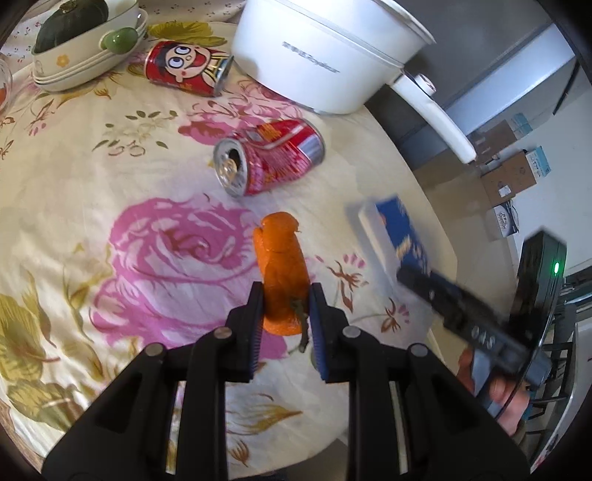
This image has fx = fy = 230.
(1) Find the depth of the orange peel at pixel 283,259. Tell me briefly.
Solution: Roughly 4.6 inches.
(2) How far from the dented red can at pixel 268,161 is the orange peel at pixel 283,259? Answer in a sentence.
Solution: My estimate is 3.0 inches.
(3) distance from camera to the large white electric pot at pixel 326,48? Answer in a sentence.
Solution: That's 6.3 inches.
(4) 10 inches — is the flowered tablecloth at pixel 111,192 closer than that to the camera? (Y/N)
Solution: Y
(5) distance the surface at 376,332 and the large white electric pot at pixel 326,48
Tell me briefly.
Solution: ~10.9 inches
